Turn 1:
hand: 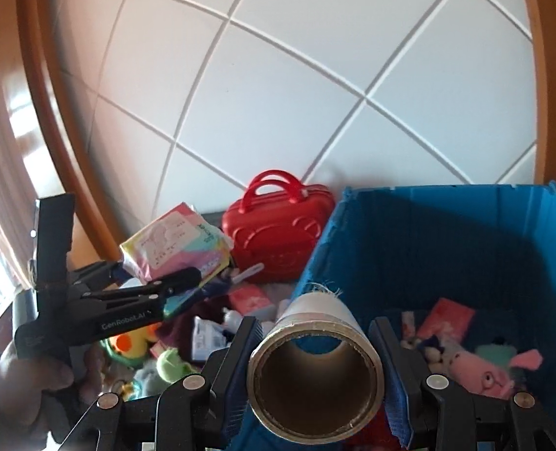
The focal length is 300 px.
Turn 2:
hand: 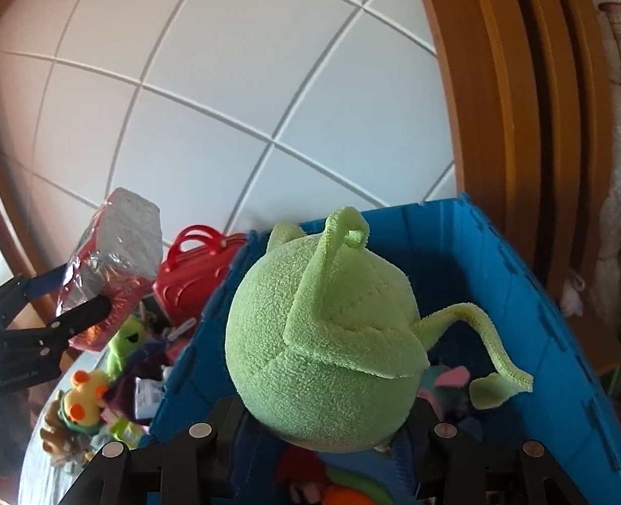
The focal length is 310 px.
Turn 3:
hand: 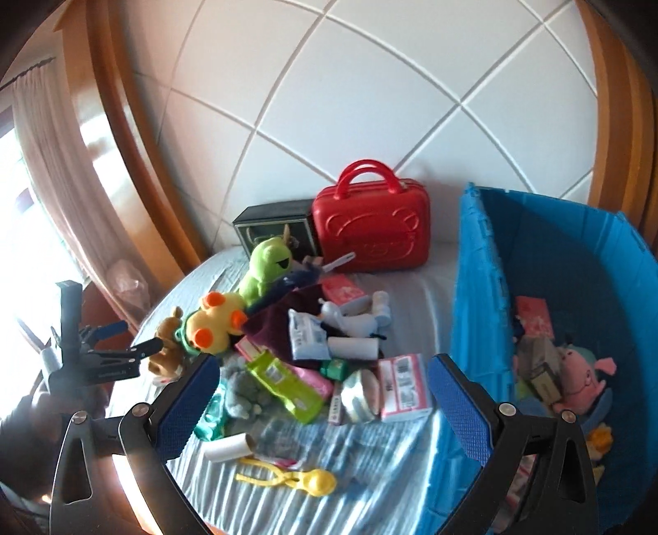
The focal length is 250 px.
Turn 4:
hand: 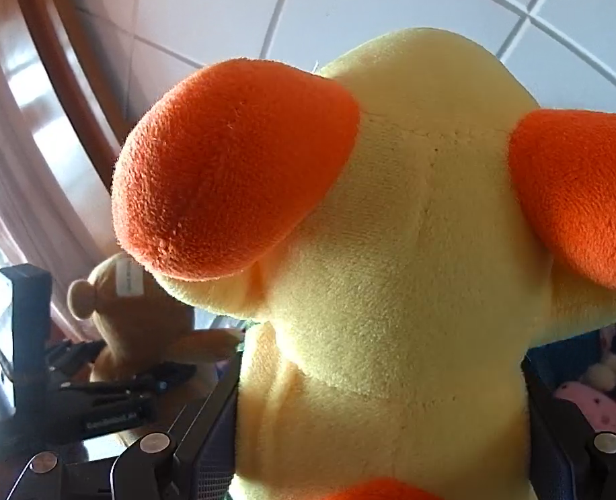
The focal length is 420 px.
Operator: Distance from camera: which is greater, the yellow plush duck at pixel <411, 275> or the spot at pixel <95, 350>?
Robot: spot at pixel <95, 350>
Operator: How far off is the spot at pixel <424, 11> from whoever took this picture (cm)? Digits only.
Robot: 62.7
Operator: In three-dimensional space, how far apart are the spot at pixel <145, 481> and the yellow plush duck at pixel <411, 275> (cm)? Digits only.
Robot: 6.7
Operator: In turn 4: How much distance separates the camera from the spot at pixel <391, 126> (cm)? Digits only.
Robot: 8.1
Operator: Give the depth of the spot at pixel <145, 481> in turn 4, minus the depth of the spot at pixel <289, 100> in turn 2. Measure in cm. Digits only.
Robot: -64.2
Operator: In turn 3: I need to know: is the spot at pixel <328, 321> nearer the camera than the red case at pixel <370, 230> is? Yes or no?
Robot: Yes
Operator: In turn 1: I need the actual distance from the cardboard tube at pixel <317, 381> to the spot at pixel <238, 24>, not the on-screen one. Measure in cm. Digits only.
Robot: 82.0
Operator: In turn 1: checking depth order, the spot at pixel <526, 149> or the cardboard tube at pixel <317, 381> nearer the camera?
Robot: cardboard tube at pixel <317, 381>
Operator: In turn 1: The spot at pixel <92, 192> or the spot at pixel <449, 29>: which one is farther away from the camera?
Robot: spot at pixel <92, 192>
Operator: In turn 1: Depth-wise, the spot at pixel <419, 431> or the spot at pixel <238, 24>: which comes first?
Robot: spot at pixel <419, 431>
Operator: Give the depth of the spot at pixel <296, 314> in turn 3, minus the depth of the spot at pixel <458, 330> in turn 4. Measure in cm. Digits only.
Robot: 41.8
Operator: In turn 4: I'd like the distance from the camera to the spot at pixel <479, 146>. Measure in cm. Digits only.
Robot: 7.9
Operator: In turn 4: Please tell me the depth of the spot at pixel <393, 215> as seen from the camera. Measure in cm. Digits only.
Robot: 8.0
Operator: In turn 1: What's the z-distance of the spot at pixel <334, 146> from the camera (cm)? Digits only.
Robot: 76.2
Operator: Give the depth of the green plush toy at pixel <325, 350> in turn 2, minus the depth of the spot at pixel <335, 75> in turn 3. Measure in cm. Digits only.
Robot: -42.4
